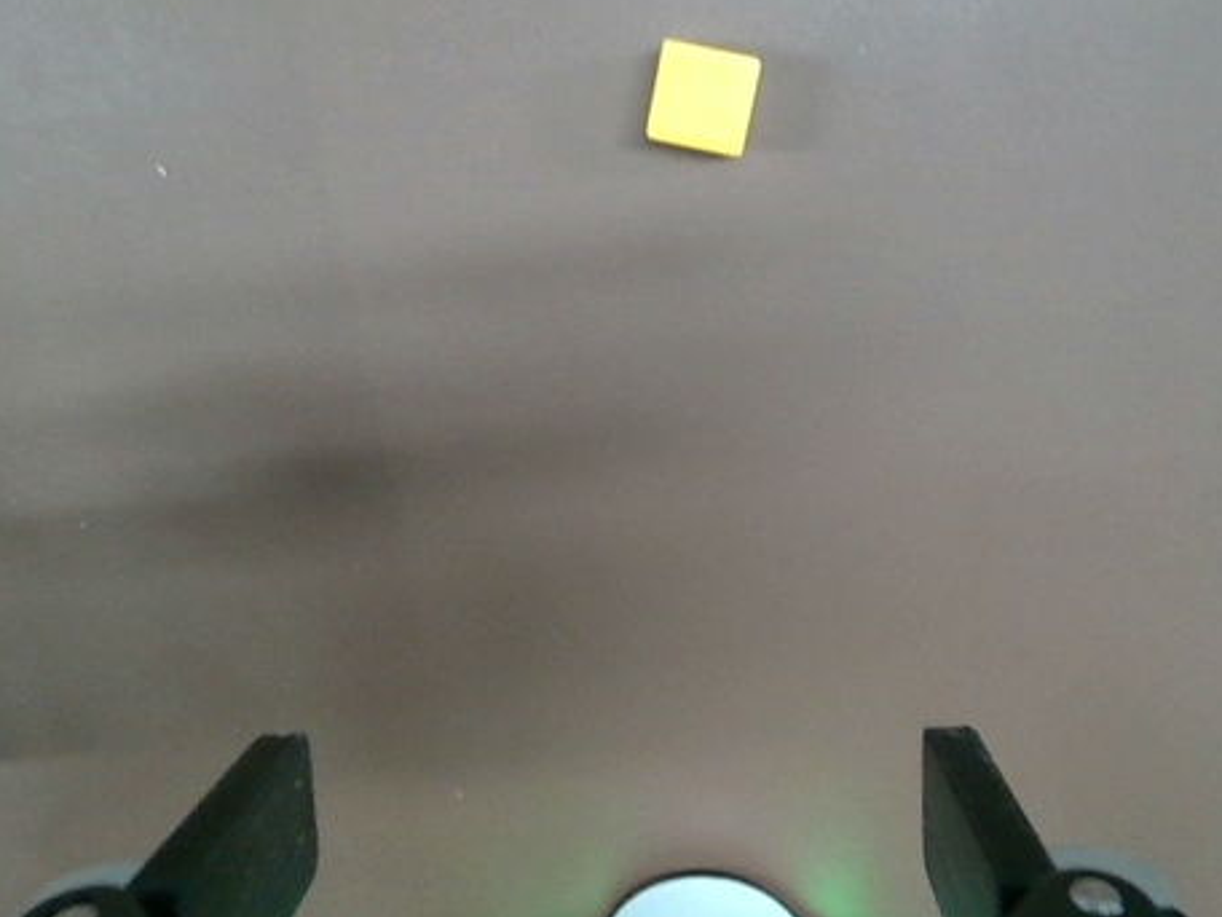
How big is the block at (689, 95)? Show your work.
Real size ≈ 5.0 cm
Edge pixels: (655, 88), (752, 109)
Size in the image = sqrt((752 - 655)^2 + (109 - 88)^2) = 99 px
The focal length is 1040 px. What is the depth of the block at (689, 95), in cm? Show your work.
Distance = focal length * real size / size in the image = 1040 * 5.0 / 99 = 52.5 cm
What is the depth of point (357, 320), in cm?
61.6
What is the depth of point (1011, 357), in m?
0.604
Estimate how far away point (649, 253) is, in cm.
59.8
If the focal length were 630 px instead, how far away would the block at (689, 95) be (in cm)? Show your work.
Distance = focal length * real size / size in the image = 630 * 5.0 / 99 = 31.8 cm
